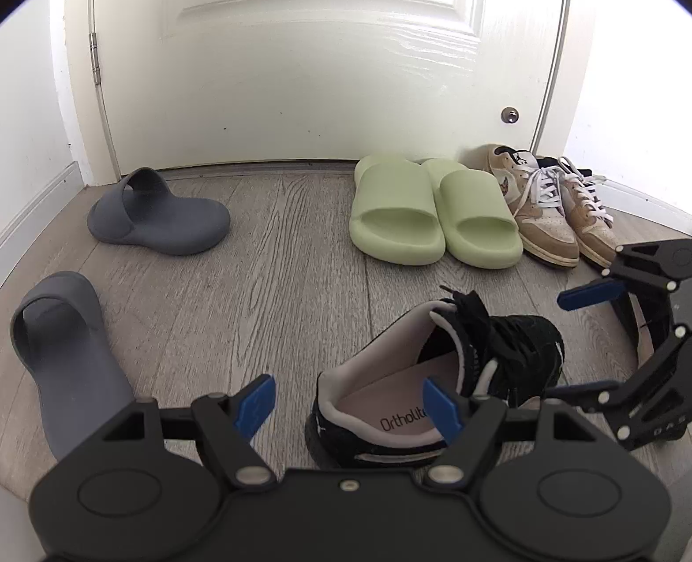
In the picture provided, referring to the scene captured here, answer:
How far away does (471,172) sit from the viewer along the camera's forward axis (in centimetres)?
39.2

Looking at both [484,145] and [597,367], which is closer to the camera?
[597,367]

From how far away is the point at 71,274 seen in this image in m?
0.279

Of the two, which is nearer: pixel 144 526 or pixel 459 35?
pixel 144 526

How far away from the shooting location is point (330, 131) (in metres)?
0.502

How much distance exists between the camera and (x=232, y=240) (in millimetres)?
393

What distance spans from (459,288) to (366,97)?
333 mm

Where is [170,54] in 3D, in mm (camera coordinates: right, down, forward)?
(-283, -372, 381)

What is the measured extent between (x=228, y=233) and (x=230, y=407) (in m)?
0.347

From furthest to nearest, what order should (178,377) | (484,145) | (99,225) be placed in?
(484,145) > (99,225) > (178,377)

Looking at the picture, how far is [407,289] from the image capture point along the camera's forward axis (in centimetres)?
34.3

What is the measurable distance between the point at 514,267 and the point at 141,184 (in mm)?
538

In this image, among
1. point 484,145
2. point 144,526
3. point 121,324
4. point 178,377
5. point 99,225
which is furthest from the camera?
point 484,145

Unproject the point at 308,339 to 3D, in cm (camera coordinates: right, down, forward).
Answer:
(-3.4, 5.2, 29.3)

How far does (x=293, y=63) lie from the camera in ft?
1.377

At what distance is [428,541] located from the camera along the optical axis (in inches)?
1.56

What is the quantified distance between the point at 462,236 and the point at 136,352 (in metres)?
0.377

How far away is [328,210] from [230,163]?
23.1 centimetres

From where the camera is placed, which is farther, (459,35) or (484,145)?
(484,145)

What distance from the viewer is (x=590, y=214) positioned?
0.389 meters

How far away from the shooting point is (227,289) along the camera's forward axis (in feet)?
1.091

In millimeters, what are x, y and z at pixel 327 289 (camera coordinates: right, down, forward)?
(-19, 9, 338)

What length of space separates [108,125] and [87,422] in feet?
1.761
